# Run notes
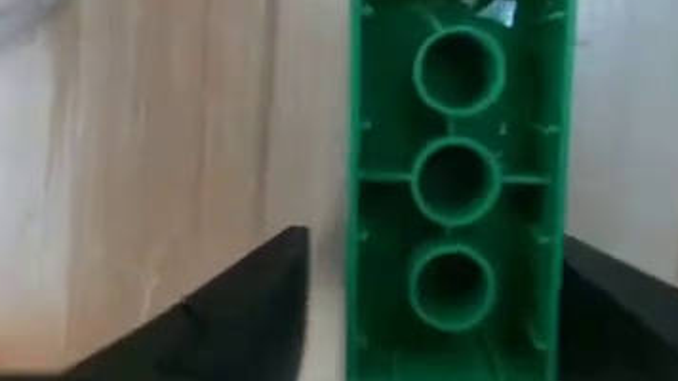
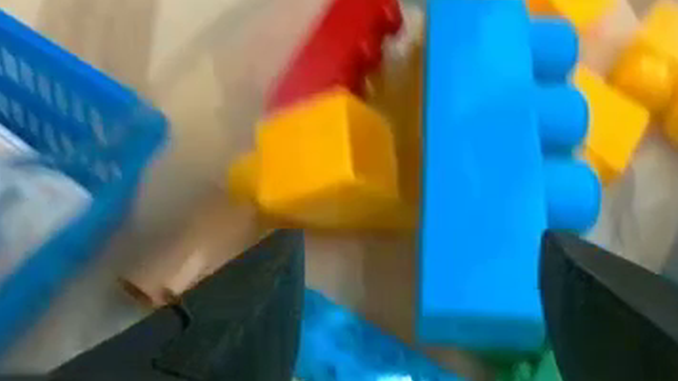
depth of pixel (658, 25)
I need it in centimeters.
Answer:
29.8
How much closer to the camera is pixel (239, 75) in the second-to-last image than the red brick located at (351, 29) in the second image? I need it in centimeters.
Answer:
11.6
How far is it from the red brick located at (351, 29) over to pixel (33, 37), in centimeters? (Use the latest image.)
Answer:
10.7
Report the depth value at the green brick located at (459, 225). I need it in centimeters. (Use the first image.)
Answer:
9.1
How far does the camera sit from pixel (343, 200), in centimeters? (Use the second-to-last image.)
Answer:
11.5
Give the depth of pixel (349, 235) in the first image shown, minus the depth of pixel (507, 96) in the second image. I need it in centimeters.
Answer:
-12.5
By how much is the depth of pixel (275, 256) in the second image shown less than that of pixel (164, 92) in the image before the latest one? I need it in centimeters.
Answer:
2.2
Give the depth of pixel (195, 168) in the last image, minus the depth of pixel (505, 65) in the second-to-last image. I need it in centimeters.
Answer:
15.8
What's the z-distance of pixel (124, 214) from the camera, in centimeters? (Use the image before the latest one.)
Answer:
11.8
